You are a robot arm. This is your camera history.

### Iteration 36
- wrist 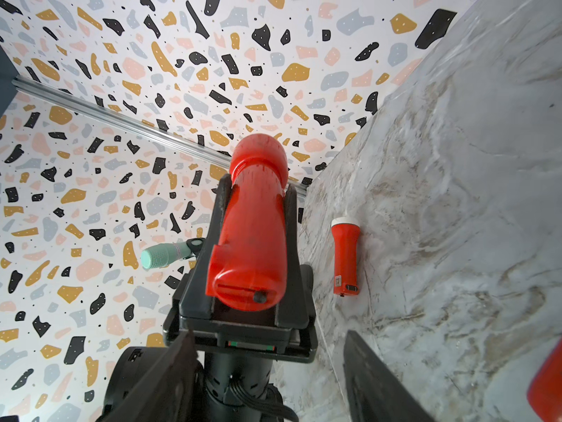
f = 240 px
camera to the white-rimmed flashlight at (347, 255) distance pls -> 39.0 cm.

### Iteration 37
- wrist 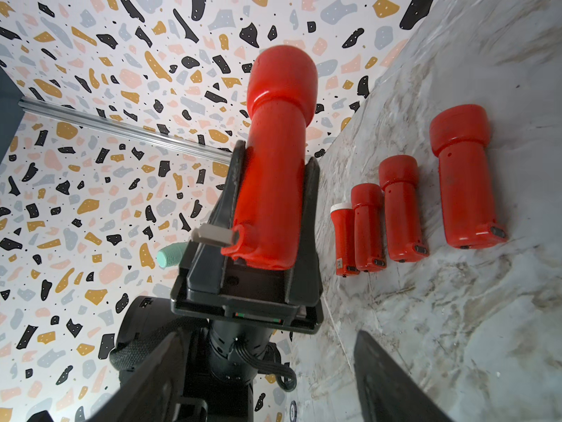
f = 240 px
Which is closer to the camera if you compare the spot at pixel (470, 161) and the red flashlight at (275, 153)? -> The red flashlight at (275, 153).
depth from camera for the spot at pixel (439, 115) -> 24.1 cm.
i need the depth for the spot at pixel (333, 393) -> 39.8 cm.

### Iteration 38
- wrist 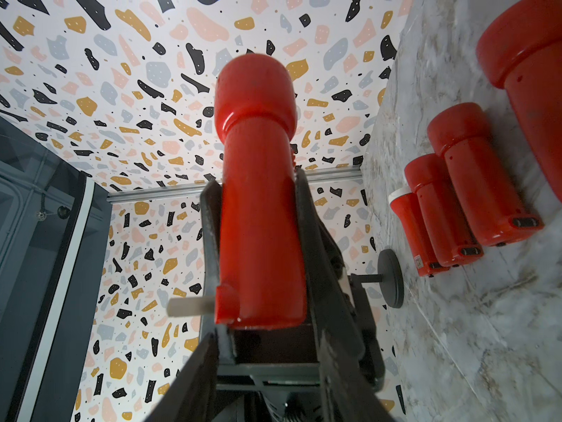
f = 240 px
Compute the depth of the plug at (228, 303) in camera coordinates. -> 8.2 cm.
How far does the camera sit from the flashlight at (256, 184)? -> 9.9 cm.
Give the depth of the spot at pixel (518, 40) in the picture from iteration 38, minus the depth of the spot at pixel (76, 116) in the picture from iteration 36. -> -55.4 cm.
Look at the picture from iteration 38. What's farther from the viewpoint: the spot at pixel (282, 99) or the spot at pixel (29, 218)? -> The spot at pixel (29, 218).
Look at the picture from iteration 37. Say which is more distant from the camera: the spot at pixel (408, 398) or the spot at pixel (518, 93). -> The spot at pixel (518, 93).
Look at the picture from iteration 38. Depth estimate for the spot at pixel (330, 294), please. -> 10.2 cm.
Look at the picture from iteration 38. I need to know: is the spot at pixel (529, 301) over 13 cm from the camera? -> Yes.
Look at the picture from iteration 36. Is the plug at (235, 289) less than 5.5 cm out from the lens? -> No.
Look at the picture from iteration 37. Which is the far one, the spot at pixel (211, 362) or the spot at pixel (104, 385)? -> The spot at pixel (104, 385).
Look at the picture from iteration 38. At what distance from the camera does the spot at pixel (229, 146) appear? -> 11.4 cm.
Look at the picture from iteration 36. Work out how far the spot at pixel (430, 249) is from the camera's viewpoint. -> 27.6 cm.
